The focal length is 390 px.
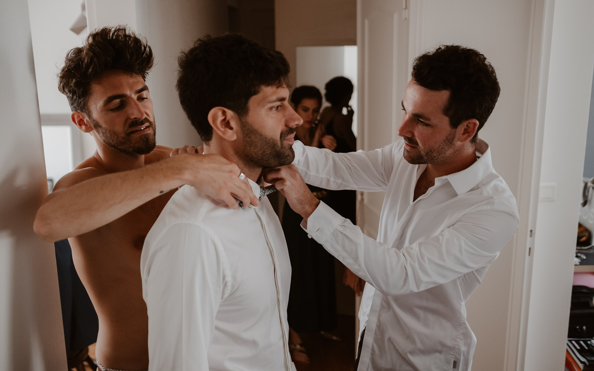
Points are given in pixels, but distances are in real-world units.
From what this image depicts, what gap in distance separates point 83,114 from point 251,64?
0.68 meters

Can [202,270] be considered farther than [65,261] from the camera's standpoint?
No

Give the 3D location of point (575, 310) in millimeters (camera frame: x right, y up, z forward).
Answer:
(1751, -788, 2441)

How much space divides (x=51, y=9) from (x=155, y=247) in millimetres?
3370

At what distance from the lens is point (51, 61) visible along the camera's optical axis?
10.8 feet

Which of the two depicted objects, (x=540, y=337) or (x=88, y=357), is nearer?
(x=540, y=337)

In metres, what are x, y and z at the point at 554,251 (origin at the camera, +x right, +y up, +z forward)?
(1.37, -0.35, 2.06)

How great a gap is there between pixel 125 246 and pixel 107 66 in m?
0.59

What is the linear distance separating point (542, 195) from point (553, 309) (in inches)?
25.3

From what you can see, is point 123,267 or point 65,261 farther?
point 65,261

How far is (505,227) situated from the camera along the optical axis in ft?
4.05

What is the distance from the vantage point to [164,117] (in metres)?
2.27

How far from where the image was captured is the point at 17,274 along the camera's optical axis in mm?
944

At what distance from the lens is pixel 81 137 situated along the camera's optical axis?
338 centimetres

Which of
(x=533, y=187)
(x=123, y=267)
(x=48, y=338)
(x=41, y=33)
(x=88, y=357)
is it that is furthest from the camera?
(x=41, y=33)

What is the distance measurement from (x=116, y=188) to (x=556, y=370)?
8.23 ft

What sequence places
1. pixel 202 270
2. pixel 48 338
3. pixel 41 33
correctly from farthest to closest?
1. pixel 41 33
2. pixel 48 338
3. pixel 202 270

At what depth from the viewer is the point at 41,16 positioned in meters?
3.23

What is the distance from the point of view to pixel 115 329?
49.8 inches

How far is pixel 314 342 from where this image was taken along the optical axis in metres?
3.05

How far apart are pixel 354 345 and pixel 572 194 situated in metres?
1.84

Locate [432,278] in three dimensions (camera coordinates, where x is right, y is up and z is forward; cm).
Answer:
(41, -28, 118)

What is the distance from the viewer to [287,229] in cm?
286
